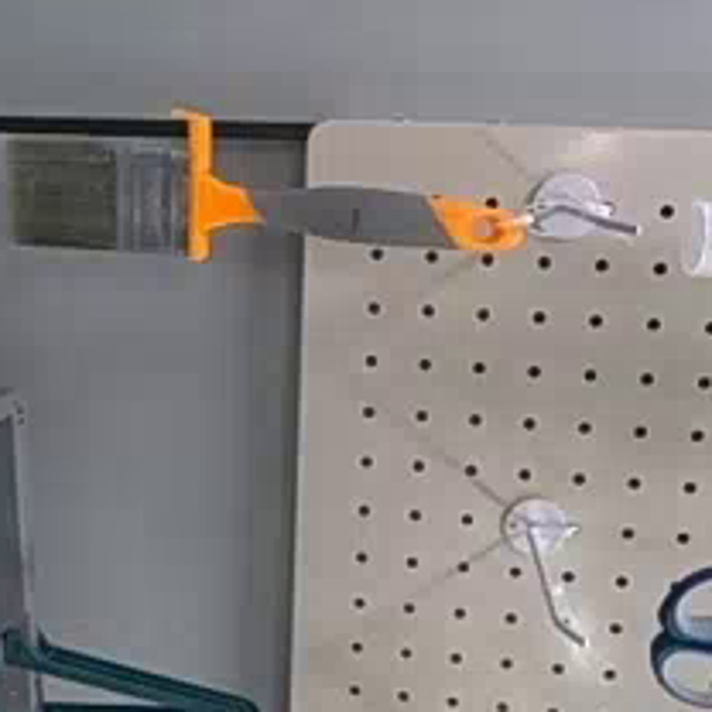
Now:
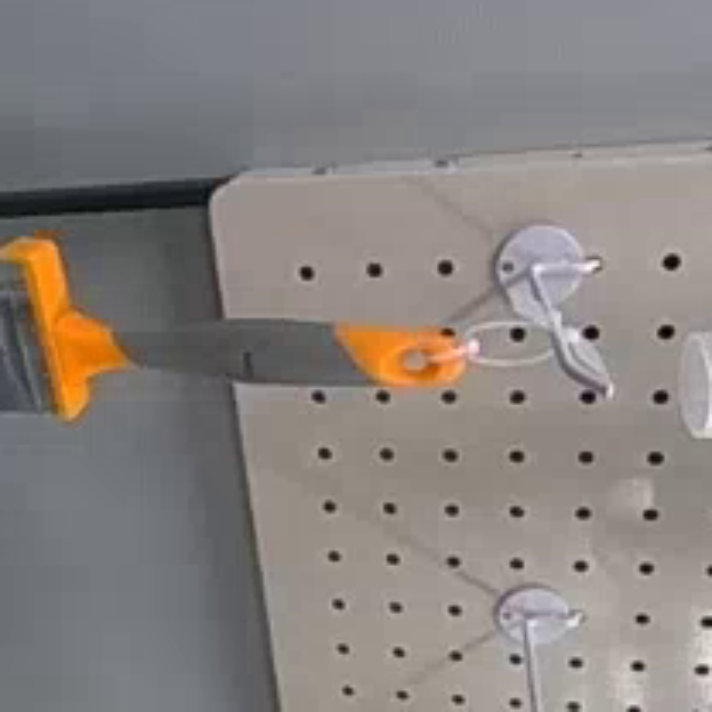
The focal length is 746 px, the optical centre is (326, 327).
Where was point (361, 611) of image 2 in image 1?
[383, 518]
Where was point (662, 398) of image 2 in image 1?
[655, 325]
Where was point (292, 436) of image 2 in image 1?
[345, 344]
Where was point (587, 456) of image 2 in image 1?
[591, 374]
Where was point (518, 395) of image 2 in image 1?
[540, 316]
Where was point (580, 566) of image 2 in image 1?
[578, 479]
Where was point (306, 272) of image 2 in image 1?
hidden
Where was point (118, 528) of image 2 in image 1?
[159, 445]
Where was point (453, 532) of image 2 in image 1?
[474, 442]
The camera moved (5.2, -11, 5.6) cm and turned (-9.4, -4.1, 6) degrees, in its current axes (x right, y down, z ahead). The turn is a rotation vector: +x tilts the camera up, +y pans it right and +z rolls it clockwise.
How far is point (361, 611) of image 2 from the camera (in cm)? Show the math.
In image 1: (383, 518)
Lens distortion: small
With the camera's turn undone = (383, 518) rotated by (9.4, 4.1, -6) degrees = (448, 383)
Parallax in y = 383 − 611 = -228 px
Pixels from centre = 383 − 327 = 56 px
Depth = (focal length × move down − pixels from centre × move ahead) / parallax = (746 × (-11) − 56 × 5.6) / (-228) = (-8206 − 313.6) / (-228) = -8519.6 / (-228) = 37.4 cm
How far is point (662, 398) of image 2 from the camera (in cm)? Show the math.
In image 1: (655, 325)
Lens distortion: small
With the camera's turn undone = (655, 325) rotated by (9.4, 4.1, -6) degrees = (719, 160)
Parallax in y = 160 − 398 = -238 px
Pixels from centre = 160 − 327 = -167 px
Depth = (focal length × move down − pixels from centre × move ahead) / parallax = (746 × (-11) − (-167) × 5.6) / (-238) = (-8206 − (-935.2)) / (-238) = -7270.8 / (-238) = 30.5 cm
